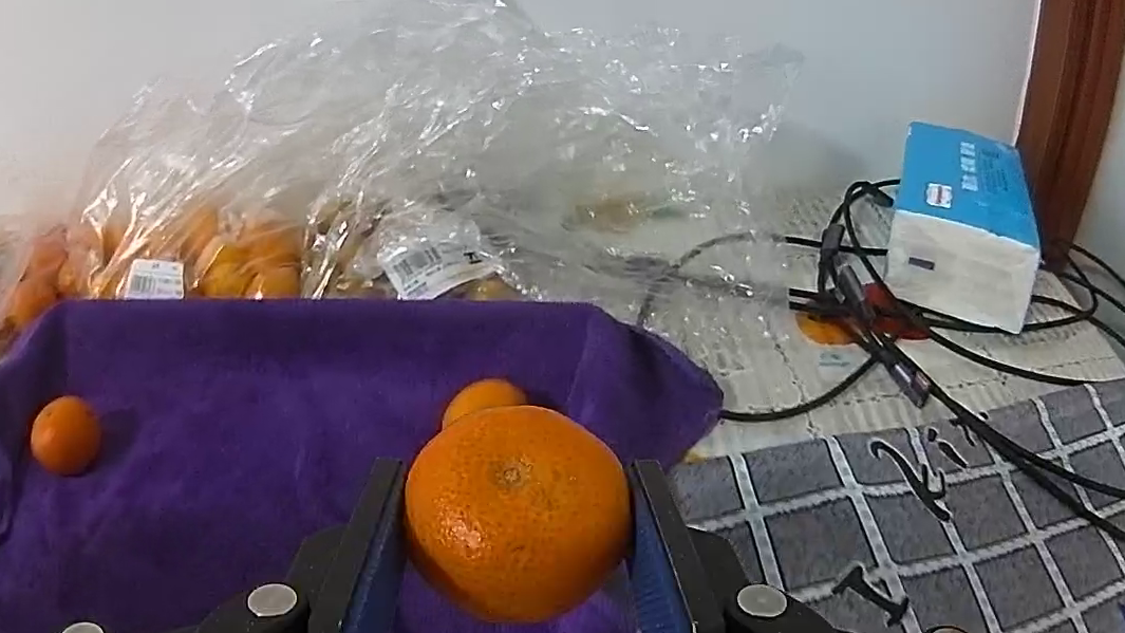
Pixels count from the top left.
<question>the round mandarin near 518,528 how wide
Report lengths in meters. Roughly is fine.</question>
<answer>Approximately 0.04 m.</answer>
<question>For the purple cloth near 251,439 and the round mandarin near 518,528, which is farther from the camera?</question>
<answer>The purple cloth.</answer>
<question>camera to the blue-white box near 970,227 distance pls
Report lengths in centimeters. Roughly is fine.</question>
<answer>Approximately 27 cm.</answer>
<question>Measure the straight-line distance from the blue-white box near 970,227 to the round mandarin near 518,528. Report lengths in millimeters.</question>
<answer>Approximately 298 mm.</answer>
